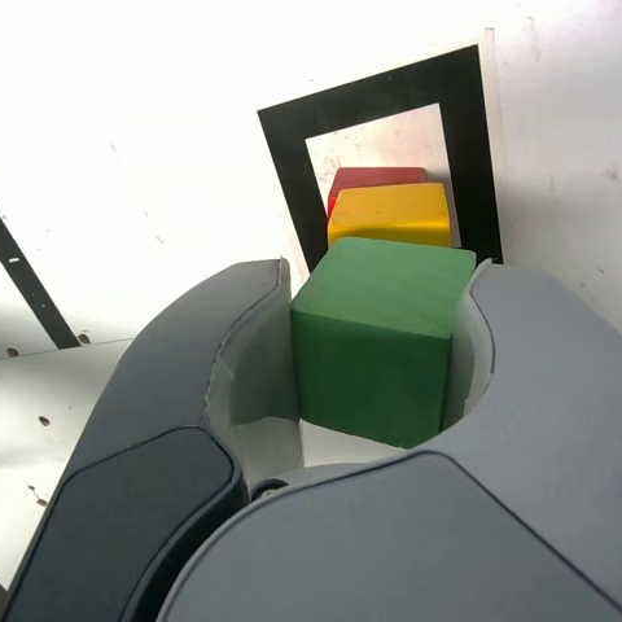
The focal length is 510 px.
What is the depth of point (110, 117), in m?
0.249
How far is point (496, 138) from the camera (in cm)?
22.0
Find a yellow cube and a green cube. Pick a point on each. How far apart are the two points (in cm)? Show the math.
Yellow cube: pixel (410, 213), depth ≈ 17.1 cm
Green cube: pixel (389, 368), depth ≈ 11.3 cm
Gap in the image plane ≈ 5.0 cm
Depth gap = 17.1 - 11.3 = 5.8 cm
Distance = √(gap in the image plane² + depth gap²) = √(5.0² + 5.8²) = 7.7 cm
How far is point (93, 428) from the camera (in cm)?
7.8
